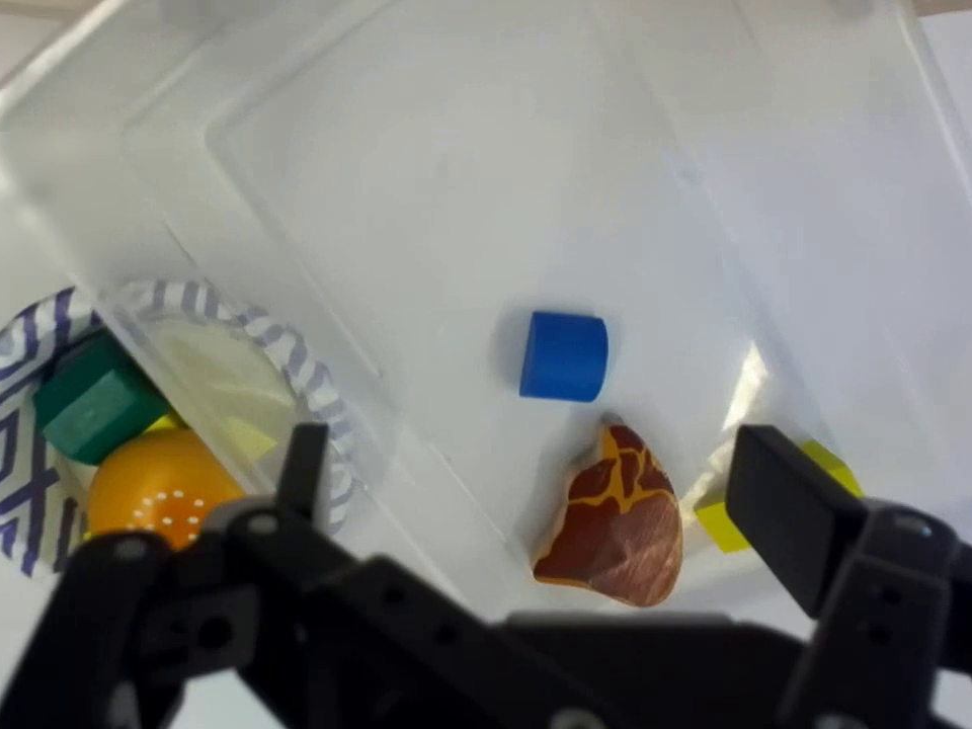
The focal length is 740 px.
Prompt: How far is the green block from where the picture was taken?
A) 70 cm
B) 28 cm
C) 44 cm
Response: B) 28 cm

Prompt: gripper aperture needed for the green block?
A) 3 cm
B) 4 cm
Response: B) 4 cm

